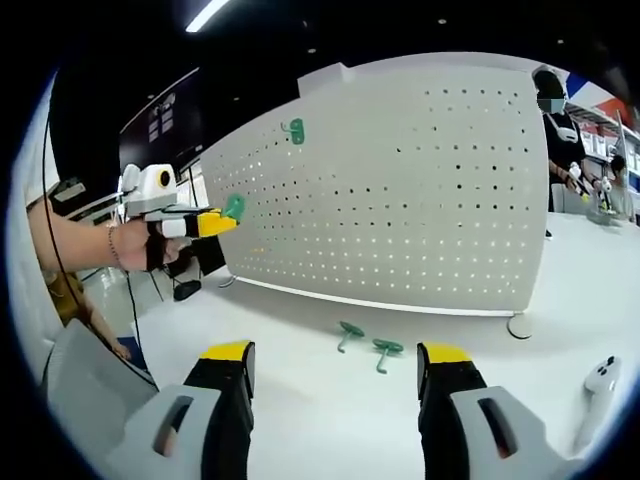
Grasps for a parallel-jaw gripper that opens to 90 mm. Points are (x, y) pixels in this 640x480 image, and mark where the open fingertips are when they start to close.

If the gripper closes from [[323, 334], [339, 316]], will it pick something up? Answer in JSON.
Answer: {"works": false, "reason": "misses"}

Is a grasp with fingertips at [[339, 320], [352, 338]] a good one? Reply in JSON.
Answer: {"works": false, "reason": "slips"}

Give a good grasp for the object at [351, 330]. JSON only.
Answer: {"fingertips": [[334, 337], [364, 323]]}

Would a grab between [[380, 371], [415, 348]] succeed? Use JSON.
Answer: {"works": false, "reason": "misses"}

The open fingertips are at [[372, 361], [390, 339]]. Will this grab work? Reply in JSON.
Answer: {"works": true}

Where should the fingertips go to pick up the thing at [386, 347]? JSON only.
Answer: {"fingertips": [[370, 358], [406, 340]]}

